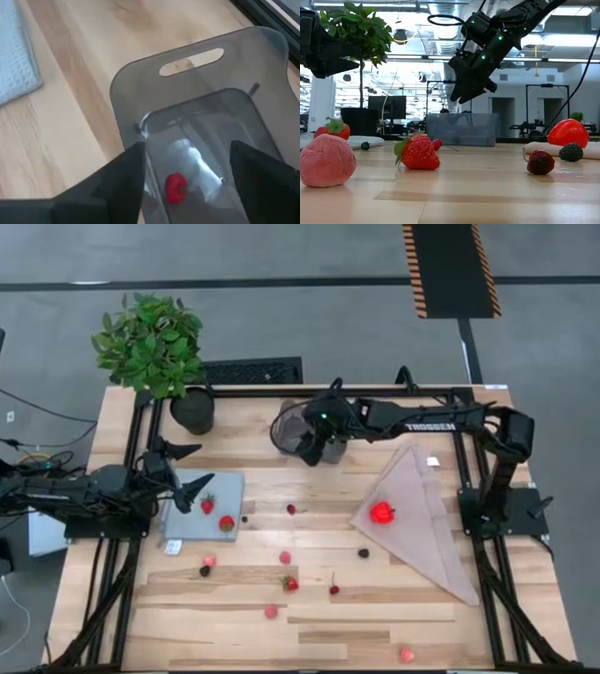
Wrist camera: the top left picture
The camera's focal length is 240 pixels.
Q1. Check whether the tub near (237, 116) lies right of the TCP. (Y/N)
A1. Y

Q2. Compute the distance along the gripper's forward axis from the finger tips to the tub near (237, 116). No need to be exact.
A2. 13 cm

